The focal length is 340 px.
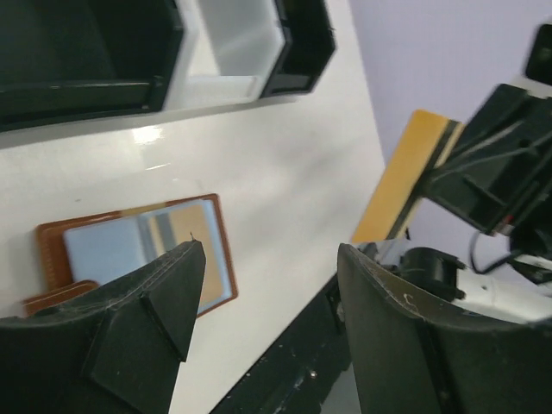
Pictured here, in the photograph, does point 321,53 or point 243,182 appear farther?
point 321,53

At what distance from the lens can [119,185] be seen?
25.2 cm

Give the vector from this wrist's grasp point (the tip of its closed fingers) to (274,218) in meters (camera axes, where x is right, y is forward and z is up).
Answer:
(-0.001, 0.251, 0.006)

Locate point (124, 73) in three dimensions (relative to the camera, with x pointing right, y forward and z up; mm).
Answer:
(-114, 246, 100)

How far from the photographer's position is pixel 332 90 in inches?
22.05

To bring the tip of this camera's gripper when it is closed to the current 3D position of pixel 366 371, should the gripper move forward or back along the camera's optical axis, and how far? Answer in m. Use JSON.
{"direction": "back", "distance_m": 0.053}

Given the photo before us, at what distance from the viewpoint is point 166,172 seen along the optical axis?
286mm

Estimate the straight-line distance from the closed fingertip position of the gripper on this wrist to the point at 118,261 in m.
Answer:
0.14

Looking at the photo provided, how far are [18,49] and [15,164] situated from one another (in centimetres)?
7.1

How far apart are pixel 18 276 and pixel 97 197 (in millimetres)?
68

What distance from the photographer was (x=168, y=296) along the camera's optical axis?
10.4 cm

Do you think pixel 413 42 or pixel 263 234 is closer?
pixel 263 234

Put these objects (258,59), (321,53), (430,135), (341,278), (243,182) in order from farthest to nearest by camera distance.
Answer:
(321,53)
(243,182)
(258,59)
(430,135)
(341,278)

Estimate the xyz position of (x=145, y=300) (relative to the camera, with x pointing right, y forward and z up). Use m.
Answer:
(-0.035, 0.087, -0.023)

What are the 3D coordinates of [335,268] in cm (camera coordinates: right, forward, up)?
(8.4, 50.8, -8.8)

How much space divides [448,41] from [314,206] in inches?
17.22

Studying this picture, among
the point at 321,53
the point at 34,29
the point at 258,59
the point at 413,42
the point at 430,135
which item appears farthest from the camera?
the point at 413,42

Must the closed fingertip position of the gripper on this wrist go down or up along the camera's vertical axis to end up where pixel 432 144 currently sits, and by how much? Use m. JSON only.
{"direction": "up", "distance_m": 0.054}

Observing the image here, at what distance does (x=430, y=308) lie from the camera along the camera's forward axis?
7.7 centimetres

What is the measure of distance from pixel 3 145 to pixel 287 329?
319 millimetres

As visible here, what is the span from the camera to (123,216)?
25.1cm

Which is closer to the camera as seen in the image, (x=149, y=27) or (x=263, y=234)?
(x=149, y=27)

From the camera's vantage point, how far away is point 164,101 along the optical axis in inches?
9.72

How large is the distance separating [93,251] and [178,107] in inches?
4.90

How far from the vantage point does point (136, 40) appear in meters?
0.23

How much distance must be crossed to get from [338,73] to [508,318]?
0.45m

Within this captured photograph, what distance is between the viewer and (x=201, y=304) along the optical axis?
0.29 m
